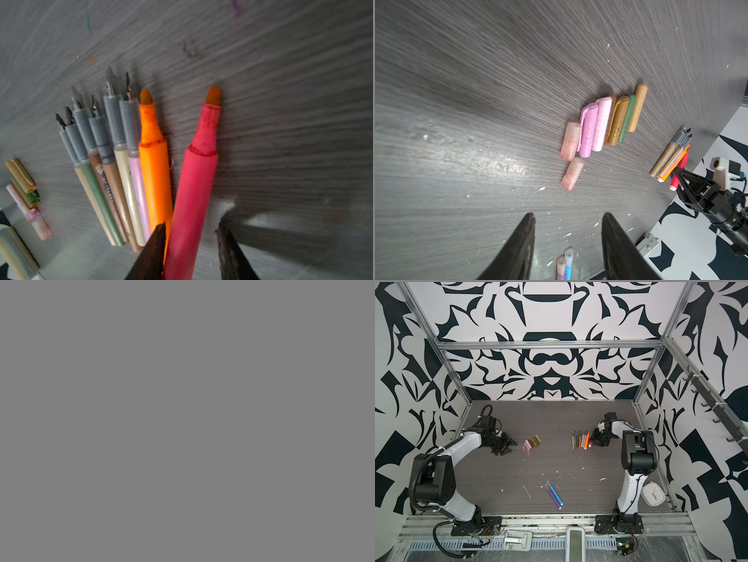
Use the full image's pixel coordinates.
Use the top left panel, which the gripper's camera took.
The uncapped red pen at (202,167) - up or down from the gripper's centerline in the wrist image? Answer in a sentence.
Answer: To point right at the uncapped red pen at (202,167), the image-frame shift for the gripper is up.
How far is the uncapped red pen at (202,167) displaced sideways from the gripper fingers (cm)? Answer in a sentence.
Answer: Measured sideways from the fingers, the position of the uncapped red pen at (202,167) is 0.5 cm to the right.
